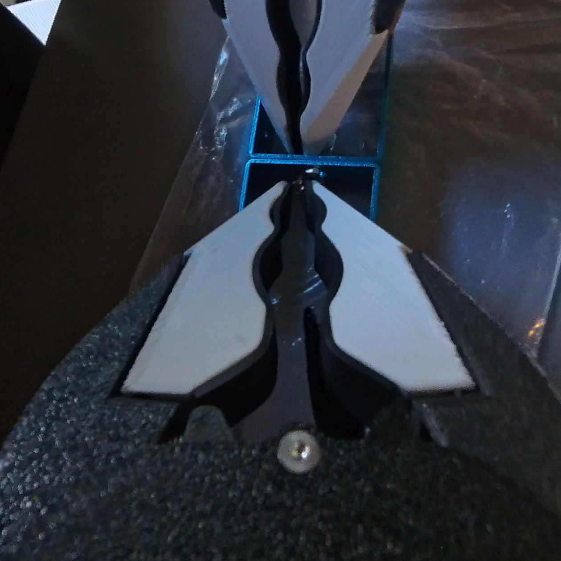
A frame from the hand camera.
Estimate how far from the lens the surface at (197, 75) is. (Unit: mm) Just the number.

189

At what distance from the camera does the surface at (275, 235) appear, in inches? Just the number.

4.0

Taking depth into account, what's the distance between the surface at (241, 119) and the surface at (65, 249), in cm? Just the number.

12.1

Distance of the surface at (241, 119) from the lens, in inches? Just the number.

7.0

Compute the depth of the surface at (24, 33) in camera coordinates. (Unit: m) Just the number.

0.263

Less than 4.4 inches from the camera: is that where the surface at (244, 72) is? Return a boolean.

false

